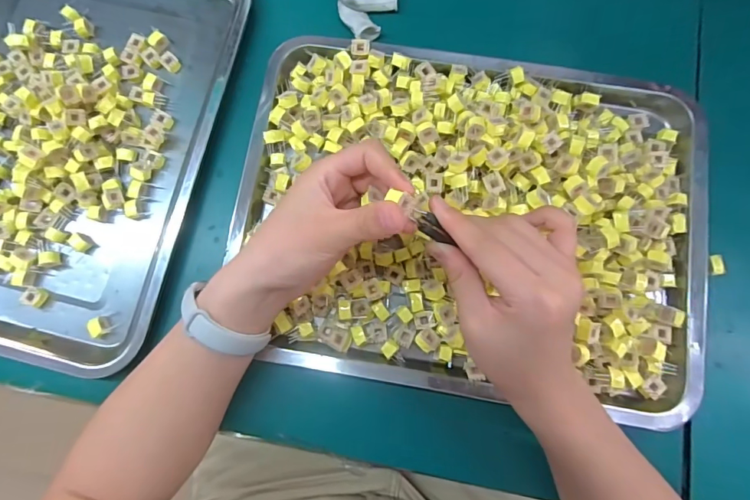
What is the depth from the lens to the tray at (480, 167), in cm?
37.4
